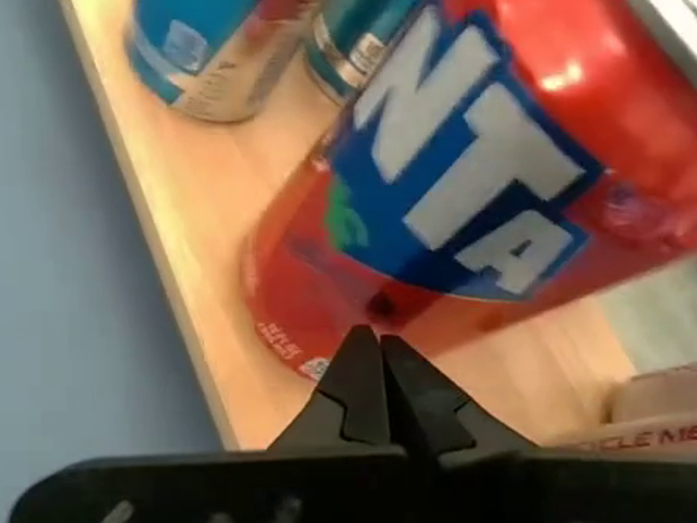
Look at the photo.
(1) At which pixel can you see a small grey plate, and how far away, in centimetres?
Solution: no small grey plate in view
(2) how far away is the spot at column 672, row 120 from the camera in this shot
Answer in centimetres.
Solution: 7.6
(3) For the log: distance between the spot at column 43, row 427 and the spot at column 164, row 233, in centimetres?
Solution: 7.1
